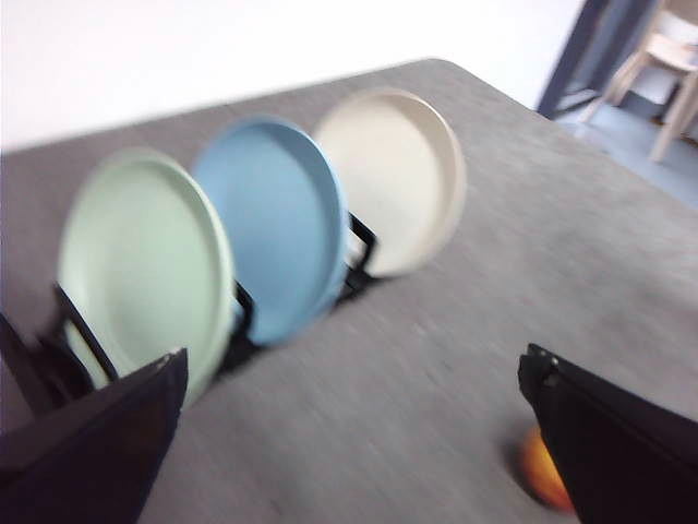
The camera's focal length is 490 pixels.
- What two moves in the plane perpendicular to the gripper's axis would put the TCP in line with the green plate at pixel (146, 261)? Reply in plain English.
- To center the green plate at pixel (146, 261) on the tool axis, the gripper moves 18.4 centimeters to the left and 7.9 centimeters down.
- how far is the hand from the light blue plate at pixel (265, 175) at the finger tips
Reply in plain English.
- Measured at the fingertips, my distance to the light blue plate at pixel (265, 175) is 38.0 centimeters.
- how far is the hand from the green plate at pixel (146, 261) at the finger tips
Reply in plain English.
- Measured at the fingertips, my distance to the green plate at pixel (146, 261) is 36.1 centimeters.
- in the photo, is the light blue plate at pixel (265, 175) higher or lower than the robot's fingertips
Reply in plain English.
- In the photo, the light blue plate at pixel (265, 175) appears higher than the robot's fingertips.
